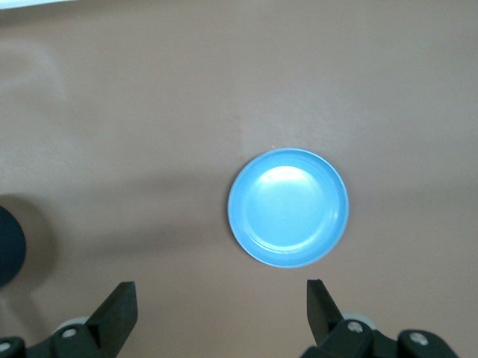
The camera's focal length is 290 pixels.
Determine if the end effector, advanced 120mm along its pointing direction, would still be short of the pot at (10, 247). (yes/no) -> Yes.
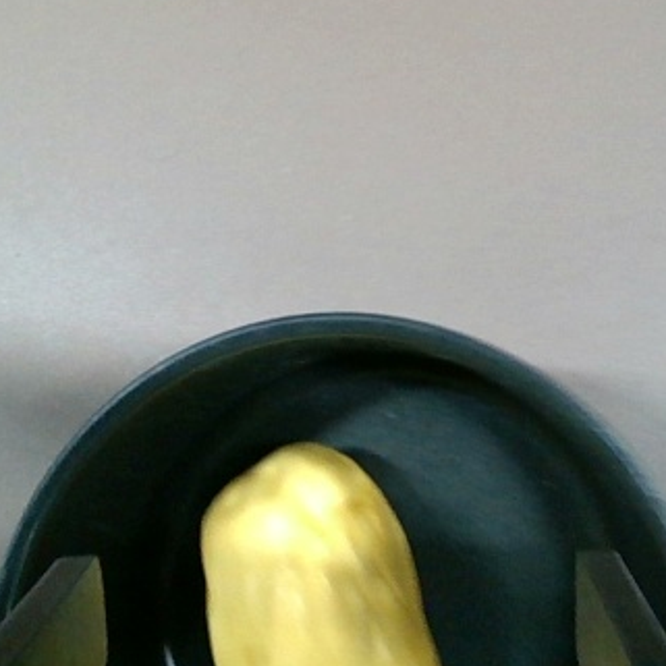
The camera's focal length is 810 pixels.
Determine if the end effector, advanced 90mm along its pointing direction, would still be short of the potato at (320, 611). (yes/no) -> No.
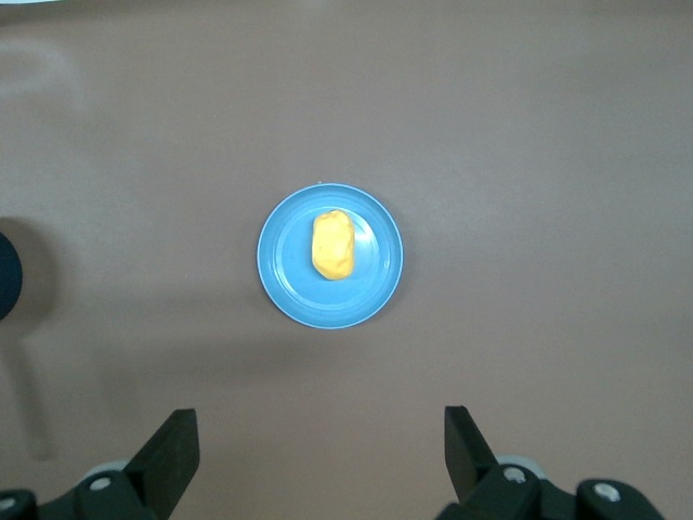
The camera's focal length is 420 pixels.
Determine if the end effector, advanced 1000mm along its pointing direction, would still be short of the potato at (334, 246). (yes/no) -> No.
